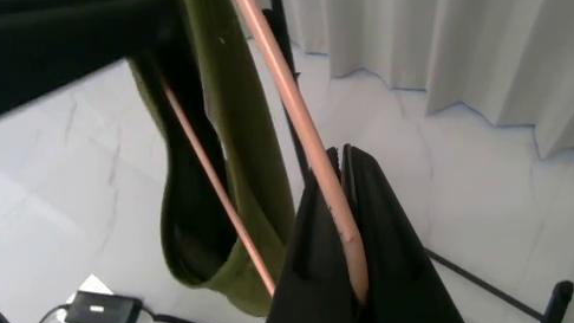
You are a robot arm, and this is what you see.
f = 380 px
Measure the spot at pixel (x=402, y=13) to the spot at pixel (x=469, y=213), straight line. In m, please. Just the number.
0.67

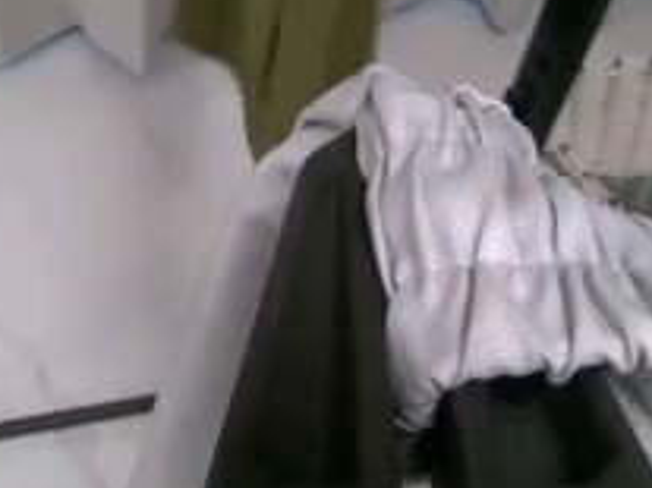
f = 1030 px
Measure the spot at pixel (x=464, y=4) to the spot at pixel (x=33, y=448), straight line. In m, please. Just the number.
0.94

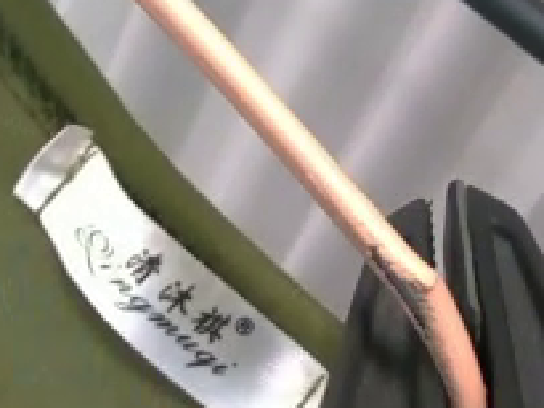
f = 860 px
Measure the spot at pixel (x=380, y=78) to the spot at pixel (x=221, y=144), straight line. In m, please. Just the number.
0.30

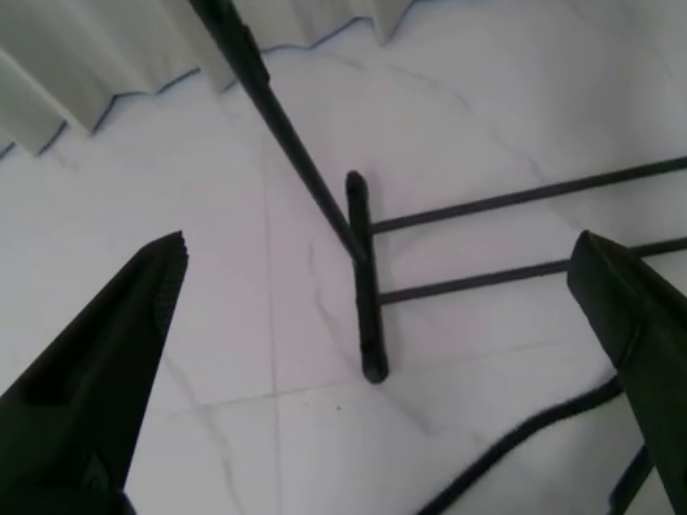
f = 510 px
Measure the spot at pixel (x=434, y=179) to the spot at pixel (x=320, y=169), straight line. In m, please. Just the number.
0.23

